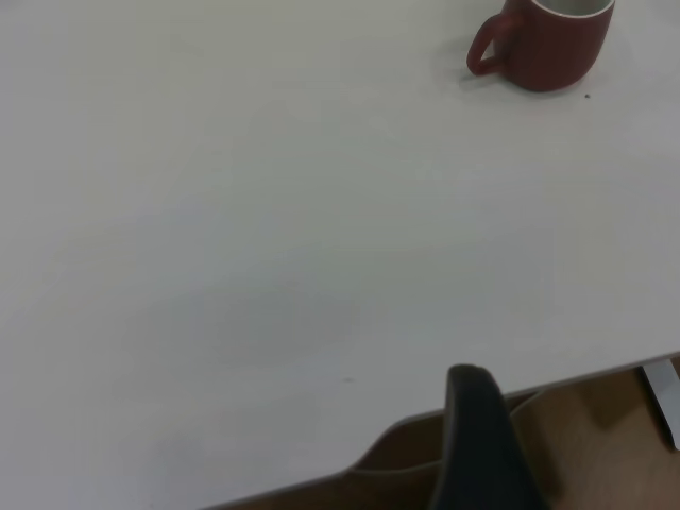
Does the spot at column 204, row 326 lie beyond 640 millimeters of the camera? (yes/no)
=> no
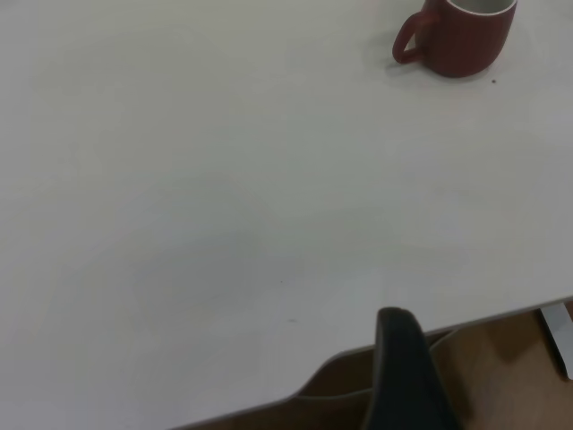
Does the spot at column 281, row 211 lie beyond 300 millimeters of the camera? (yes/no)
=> yes
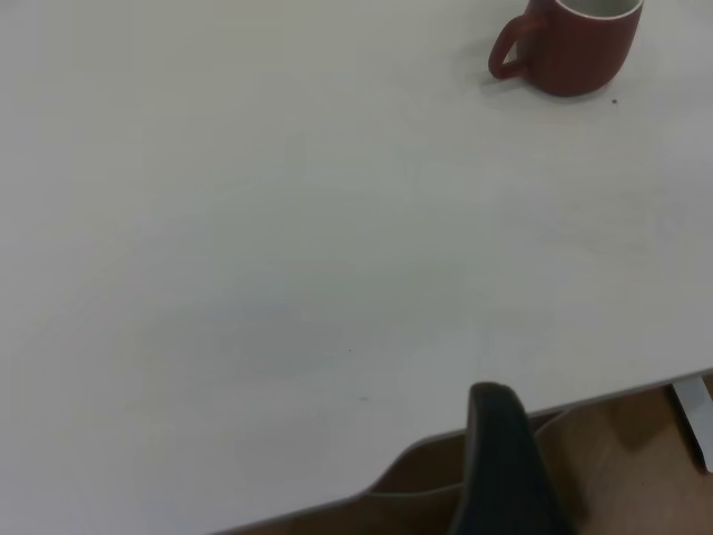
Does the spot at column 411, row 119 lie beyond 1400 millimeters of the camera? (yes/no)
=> no
